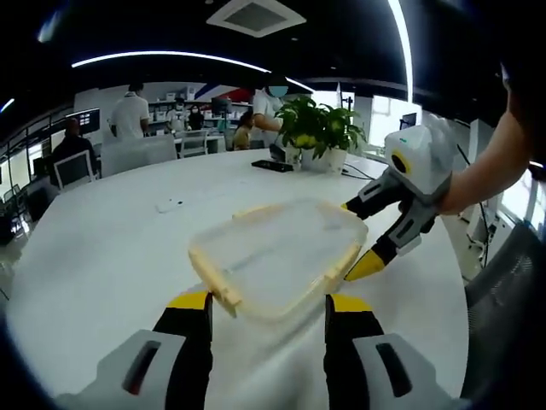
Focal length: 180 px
- which is nearer, the potted plant @ [320, 132] or the black phone @ [273, 165]
- The potted plant.
- Find the distance between the spot at pixel [340, 110] and the camera.
- 23.4 in.
- How far from the spot at pixel [340, 110] is the black phone @ [273, 165]?
- 14.3 in.
- Camera distance of the spot at pixel [421, 180]?
- 5.0 in.
- What distance separates the spot at pixel [187, 239] from the camera?
- 10.1 in.
- Determine whether the spot at pixel [203, 122] or the spot at pixel [125, 147] is closer to the camera.
- The spot at pixel [125, 147].
- Which of the spot at pixel [295, 165] and the spot at pixel [407, 151] is at the greater distance from the camera?
- The spot at pixel [295, 165].
- Q: distance between the spot at pixel [203, 122] and the potted plant @ [320, 132]?
- 171.0 in.
